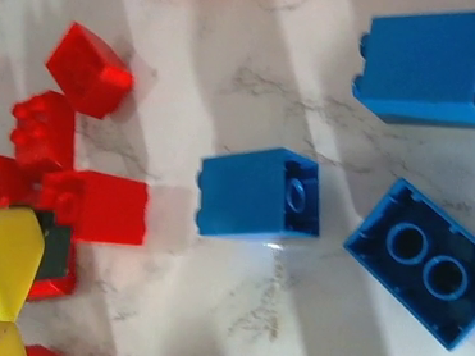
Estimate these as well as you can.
Would it be false to say the red lego near column 86, row 69 is to the right of the blue lego near column 444, row 275 from the camera's view?
Answer:
yes
Is it wrong to say the blue lego near column 444, row 275 isn't to the right of the red lego near column 86, row 69?
Answer:
yes
Is the claim 'the blue lego near column 444, row 275 is nearer the camera than the red lego near column 86, row 69' false?
Answer:
no
